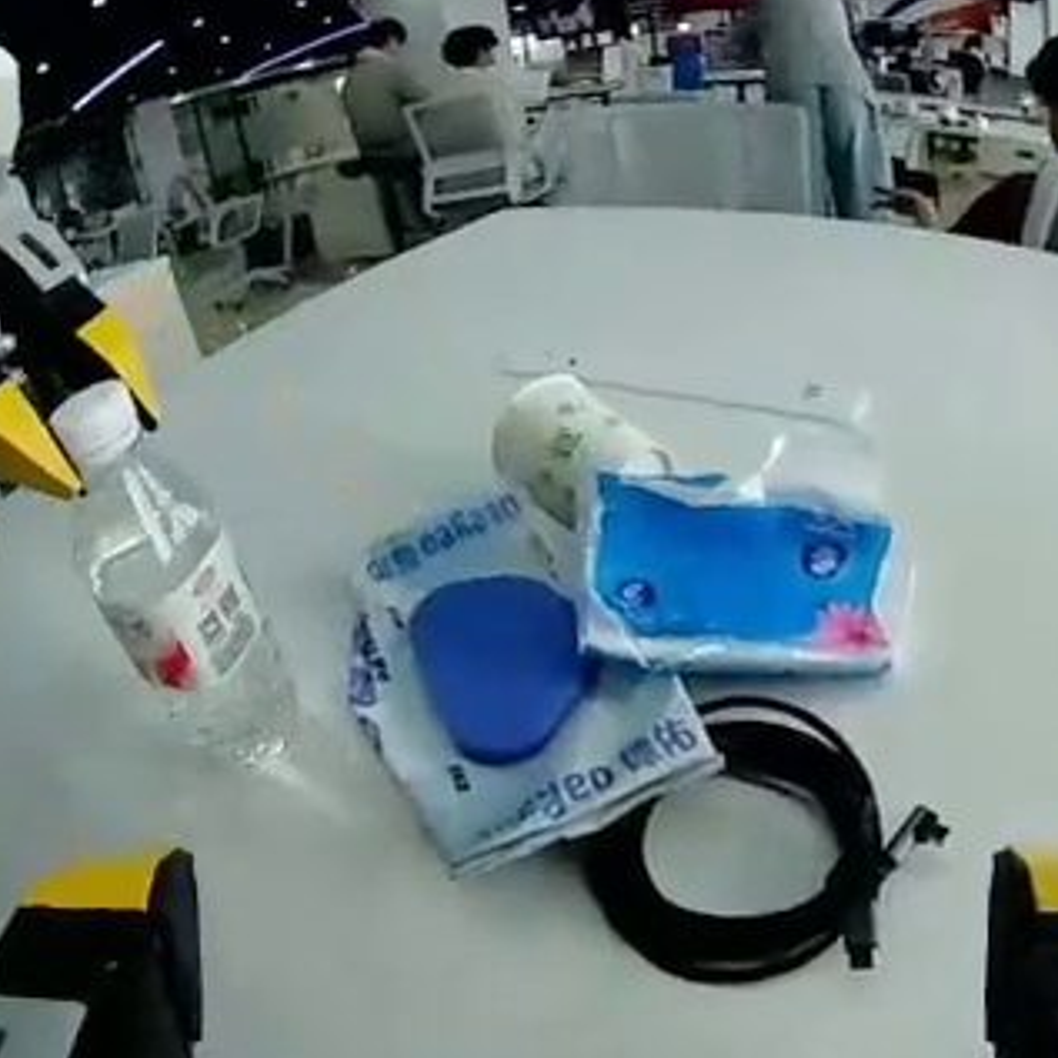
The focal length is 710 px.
Operator: To move the view from the blue tissue pack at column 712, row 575 over to the bottle at column 158, row 559, should the frame pan right or left?
Robot: left
Operator: To approach the blue-and-white packet at column 632, row 742 from the side away from the bottle at column 158, row 559, do I come in from the right or left, in the camera view?
Robot: right
Operator: Turning the camera which way, right or left, would fail to move the blue tissue pack toward the centre of the frame?
Robot: left
Operator: If the photo were read like a map with north at the top, which of the blue-and-white packet at column 632, row 742 or the blue tissue pack would be further south?
Robot: the blue-and-white packet
